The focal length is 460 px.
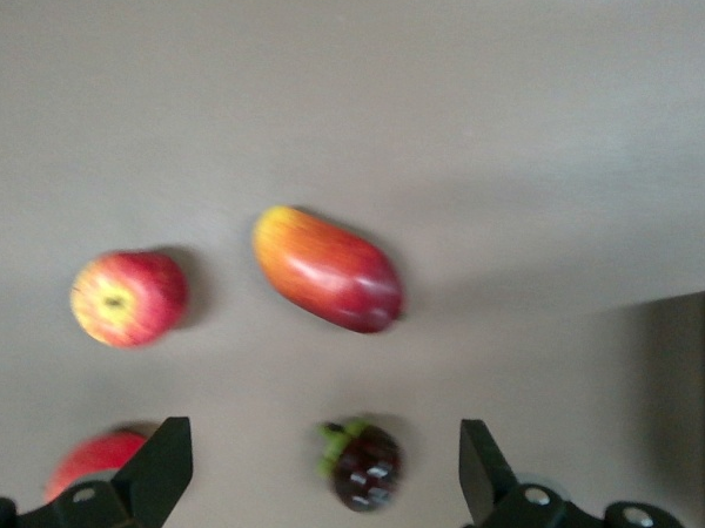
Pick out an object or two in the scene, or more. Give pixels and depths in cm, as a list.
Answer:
- dark fruit [360, 464]: 32.7 cm
- mango [327, 269]: 30.6 cm

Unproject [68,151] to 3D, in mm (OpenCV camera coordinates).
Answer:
(-223, -88, 357)

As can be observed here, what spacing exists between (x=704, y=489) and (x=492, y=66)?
0.39m

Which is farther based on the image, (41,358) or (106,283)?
(41,358)

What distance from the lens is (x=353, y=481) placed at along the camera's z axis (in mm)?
325

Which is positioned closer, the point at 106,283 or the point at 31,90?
the point at 106,283

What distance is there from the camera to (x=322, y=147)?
353 millimetres

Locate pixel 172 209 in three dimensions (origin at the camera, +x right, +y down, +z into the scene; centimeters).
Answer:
(-14.3, -4.3, 36.0)

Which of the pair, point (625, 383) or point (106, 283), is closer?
point (106, 283)

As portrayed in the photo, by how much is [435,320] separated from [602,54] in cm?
23.9

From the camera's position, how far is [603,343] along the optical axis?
364 millimetres

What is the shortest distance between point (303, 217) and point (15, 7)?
275mm

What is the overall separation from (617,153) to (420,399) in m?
0.25

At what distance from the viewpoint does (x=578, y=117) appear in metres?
0.35

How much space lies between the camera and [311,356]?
36.9 cm

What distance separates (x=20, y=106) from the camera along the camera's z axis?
354mm

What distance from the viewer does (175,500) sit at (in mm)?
139

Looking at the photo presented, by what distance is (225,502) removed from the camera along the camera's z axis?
38.2cm
